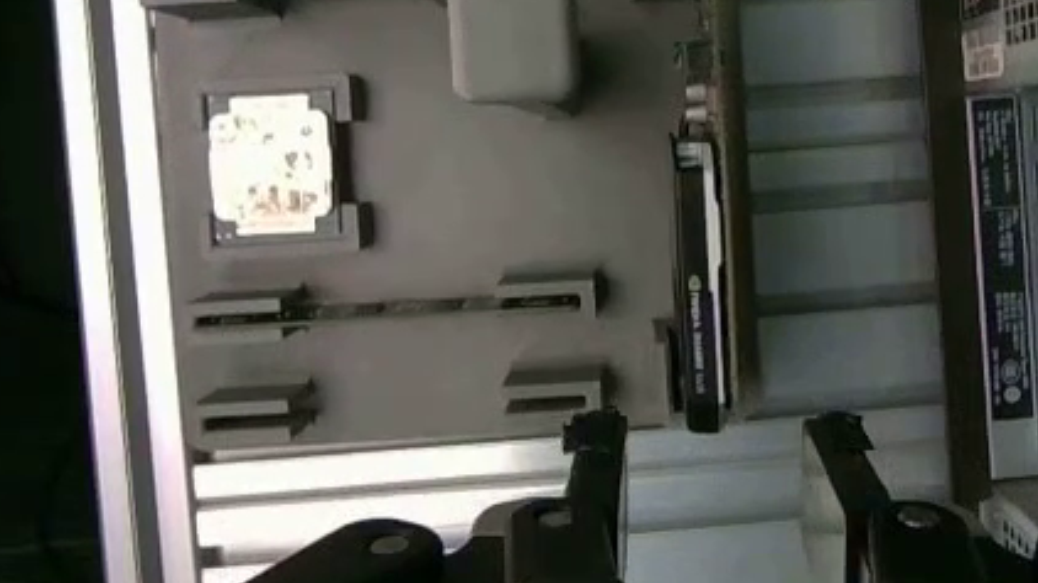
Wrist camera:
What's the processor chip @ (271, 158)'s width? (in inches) 1.7 inches
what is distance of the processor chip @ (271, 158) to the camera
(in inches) 13.6 inches
